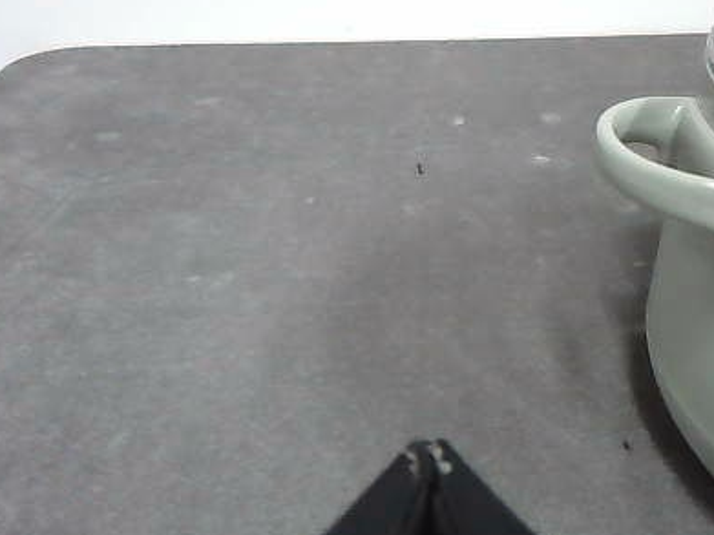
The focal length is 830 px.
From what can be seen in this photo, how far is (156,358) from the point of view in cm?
36.5

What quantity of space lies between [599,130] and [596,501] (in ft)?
0.417

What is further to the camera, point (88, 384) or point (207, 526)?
point (88, 384)

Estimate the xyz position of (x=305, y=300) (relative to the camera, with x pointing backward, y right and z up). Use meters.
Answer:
(-0.399, -0.024, -0.016)

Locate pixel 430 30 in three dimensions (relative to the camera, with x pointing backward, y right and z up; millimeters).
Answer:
(-775, 68, 220)

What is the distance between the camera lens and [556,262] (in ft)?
1.362

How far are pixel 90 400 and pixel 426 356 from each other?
138mm

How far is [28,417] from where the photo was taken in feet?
1.107

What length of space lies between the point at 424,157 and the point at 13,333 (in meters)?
0.267

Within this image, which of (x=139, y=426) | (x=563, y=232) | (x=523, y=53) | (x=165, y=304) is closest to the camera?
(x=139, y=426)

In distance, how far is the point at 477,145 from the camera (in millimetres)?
551

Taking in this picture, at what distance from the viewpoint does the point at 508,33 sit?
773 mm

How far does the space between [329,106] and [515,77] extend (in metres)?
0.154

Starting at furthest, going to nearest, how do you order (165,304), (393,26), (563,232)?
(393,26), (563,232), (165,304)

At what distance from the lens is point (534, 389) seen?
32.9 centimetres

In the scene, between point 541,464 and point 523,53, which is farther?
point 523,53

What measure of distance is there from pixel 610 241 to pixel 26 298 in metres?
0.293

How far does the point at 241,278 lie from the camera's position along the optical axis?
0.420 meters

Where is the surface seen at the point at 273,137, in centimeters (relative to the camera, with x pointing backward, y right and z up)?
(-57.9, -5.7, 8.9)

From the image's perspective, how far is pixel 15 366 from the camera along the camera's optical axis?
1.207ft

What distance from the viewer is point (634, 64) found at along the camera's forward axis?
2.217 feet

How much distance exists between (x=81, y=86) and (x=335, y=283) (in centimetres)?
38.8

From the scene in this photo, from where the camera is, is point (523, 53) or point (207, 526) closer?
point (207, 526)
